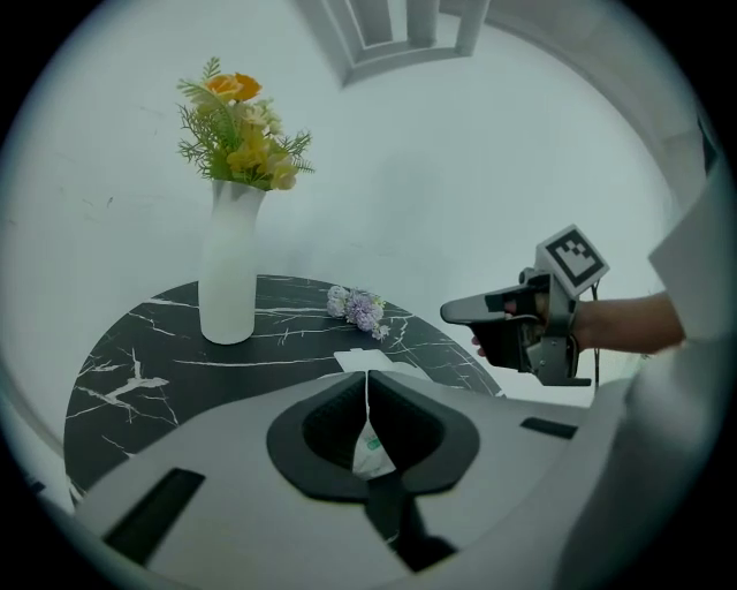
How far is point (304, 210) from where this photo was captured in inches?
26.74

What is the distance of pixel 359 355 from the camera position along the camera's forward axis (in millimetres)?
250

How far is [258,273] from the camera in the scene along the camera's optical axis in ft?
1.860

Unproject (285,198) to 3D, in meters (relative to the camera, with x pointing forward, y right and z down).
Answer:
(0.573, -0.313, -0.353)

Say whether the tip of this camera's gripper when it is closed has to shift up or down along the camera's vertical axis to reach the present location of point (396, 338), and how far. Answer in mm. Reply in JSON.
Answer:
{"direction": "down", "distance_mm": 65}

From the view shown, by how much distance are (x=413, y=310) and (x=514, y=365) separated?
487mm

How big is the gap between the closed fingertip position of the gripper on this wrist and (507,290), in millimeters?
154

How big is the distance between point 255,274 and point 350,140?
684 mm

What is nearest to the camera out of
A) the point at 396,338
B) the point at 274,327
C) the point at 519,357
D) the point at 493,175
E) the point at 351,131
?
the point at 519,357

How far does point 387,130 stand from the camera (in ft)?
1.763

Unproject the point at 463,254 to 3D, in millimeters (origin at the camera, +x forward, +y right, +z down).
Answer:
(583, 351, -140)

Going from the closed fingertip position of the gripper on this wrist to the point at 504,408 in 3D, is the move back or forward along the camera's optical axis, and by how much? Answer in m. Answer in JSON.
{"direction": "back", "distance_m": 0.059}

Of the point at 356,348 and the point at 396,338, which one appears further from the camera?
the point at 396,338

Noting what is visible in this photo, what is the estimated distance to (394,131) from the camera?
533mm

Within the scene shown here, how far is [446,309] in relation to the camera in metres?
0.205

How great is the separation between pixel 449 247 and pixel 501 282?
0.249 metres

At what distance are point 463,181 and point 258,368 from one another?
31.12 inches

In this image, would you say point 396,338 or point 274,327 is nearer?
point 274,327

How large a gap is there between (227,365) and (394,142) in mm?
826

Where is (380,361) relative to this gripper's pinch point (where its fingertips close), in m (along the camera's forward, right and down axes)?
(0.140, 0.011, 0.051)

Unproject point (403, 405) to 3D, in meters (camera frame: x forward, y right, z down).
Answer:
(0.071, 0.016, 0.052)

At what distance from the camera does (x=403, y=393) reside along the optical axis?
0.246 feet

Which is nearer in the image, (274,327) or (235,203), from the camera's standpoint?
(235,203)

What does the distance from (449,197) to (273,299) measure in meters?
0.667

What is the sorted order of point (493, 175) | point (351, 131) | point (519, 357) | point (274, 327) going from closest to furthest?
point (519, 357), point (274, 327), point (493, 175), point (351, 131)

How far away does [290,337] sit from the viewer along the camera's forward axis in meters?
0.307

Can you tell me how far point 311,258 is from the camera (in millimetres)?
715
